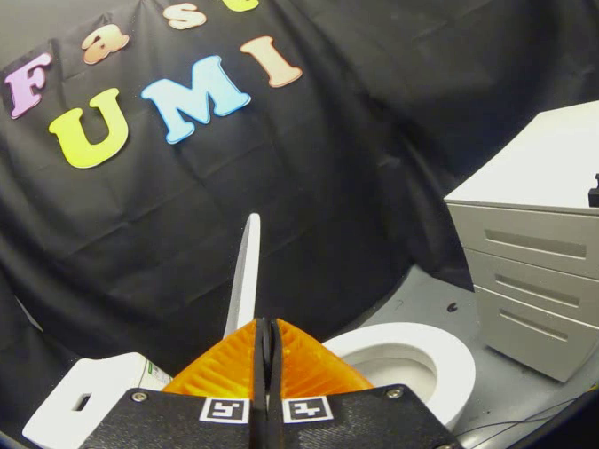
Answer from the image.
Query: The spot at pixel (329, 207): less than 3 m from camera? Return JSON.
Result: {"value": true}
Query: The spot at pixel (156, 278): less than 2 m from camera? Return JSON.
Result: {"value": true}
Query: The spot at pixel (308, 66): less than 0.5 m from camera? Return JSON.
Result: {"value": false}
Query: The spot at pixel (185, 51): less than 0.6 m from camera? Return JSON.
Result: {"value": false}
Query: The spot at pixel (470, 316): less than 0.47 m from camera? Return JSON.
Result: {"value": false}
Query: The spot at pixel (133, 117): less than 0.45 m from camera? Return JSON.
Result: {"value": false}
